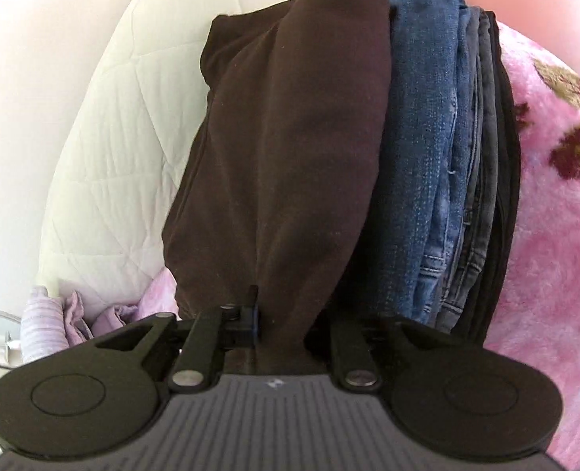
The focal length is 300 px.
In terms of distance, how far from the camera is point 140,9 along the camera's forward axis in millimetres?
302

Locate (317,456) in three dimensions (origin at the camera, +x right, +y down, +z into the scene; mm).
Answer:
(5, 40, 41)

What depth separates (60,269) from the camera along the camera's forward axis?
486 mm

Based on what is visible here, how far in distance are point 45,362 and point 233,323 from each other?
0.216 feet

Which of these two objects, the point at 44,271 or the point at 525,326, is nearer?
the point at 525,326

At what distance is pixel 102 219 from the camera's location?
17.67 inches

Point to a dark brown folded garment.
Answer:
(292,148)

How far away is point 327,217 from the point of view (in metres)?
0.094

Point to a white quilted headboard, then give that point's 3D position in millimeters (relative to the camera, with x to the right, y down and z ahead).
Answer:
[114, 128], at (-274, -167, 379)

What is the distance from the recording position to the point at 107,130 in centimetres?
37.9

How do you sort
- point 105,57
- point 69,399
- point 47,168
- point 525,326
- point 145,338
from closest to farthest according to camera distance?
point 69,399, point 145,338, point 525,326, point 105,57, point 47,168

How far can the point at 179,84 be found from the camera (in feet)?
1.184

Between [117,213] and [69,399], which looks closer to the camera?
[69,399]

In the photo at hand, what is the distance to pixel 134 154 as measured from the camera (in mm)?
403

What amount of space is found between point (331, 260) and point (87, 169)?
0.484 metres

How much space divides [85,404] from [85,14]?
0.654m

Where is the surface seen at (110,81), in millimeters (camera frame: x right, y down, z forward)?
(-279, -239, 350)

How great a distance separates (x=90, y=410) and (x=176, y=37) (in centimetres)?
44.5

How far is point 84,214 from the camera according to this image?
43.7cm
